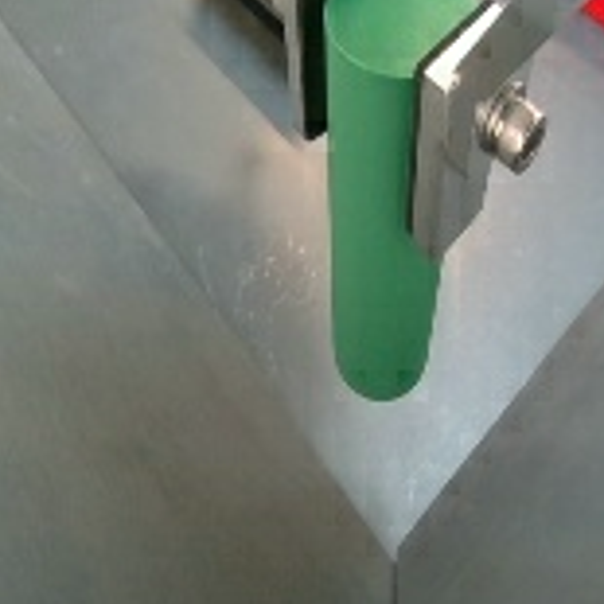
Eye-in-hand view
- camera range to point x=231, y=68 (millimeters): 404
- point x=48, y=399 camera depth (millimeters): 208
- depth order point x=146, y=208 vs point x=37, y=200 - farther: point x=146, y=208
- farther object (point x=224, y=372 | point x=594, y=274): point x=594, y=274
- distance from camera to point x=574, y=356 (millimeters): 273
